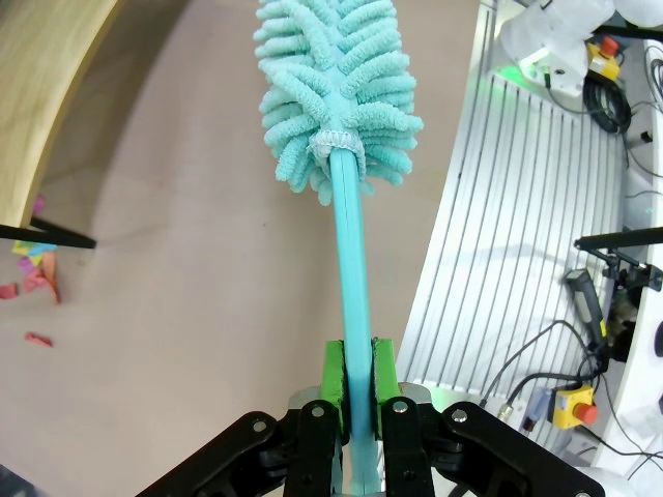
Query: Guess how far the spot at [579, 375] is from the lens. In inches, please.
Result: Looking through the camera, the spot at [579, 375] is about 25.0 in away.
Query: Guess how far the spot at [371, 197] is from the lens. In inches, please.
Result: Looking through the camera, the spot at [371, 197] is about 17.8 in away.
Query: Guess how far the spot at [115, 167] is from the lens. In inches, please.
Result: Looking through the camera, the spot at [115, 167] is about 15.9 in away.
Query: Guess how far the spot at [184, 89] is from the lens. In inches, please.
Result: Looking through the camera, the spot at [184, 89] is about 16.5 in away.
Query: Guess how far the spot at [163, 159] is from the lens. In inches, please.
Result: Looking through the camera, the spot at [163, 159] is about 16.2 in away.
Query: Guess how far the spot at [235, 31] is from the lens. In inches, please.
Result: Looking through the camera, the spot at [235, 31] is about 16.9 in away.
